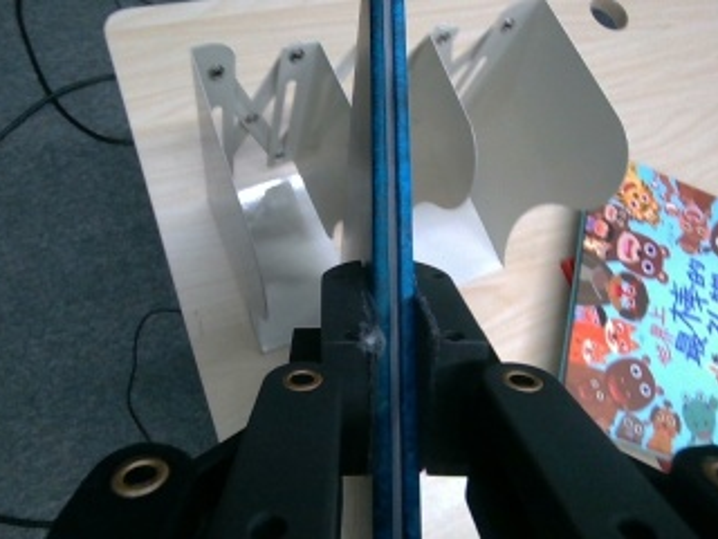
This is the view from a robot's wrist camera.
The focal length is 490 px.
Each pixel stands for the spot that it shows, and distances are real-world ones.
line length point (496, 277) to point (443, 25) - 219 mm
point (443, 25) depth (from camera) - 310 mm
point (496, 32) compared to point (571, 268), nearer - point (496, 32)
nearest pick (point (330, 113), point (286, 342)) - point (330, 113)
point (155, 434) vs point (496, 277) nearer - point (496, 277)
